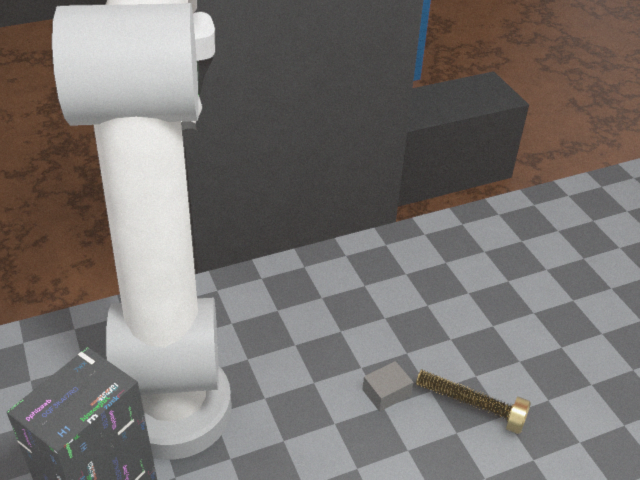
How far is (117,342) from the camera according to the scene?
763mm

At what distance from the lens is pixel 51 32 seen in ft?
9.980

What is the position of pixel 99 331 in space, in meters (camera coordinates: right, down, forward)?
(-0.263, 0.109, 0.968)

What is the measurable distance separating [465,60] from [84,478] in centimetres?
254.2

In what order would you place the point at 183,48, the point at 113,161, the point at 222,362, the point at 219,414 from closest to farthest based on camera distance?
the point at 183,48
the point at 113,161
the point at 219,414
the point at 222,362

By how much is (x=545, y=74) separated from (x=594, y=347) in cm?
213.9

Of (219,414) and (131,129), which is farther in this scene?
(219,414)

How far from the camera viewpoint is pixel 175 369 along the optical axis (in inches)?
30.28

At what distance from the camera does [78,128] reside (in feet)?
8.522

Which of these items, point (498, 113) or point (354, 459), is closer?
point (354, 459)

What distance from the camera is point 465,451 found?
86.1 centimetres

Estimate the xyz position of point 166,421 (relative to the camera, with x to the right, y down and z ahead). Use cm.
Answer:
(-15.8, 18.7, 83.6)

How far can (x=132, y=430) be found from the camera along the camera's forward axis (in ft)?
2.432

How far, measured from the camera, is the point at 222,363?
0.938 metres

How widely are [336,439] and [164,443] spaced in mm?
181

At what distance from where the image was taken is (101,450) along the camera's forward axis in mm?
713

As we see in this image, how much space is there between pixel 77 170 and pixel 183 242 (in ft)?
6.021
